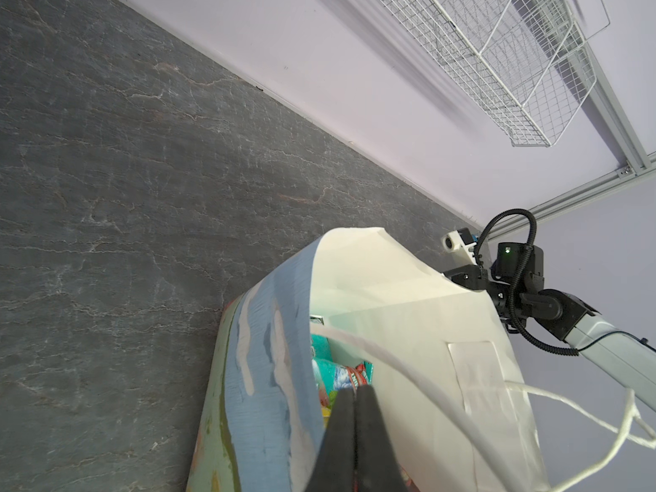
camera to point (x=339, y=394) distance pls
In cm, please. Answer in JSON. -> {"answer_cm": 8.9}
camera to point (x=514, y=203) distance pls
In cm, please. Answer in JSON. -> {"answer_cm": 78.8}
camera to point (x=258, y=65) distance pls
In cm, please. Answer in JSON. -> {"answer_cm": 52.6}
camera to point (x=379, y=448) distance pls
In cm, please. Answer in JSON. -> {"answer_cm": 6.8}
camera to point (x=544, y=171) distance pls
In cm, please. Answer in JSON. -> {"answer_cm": 68.4}
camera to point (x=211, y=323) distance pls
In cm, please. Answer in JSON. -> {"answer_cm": 34.8}
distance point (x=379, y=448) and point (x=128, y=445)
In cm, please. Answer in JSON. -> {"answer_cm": 31.0}
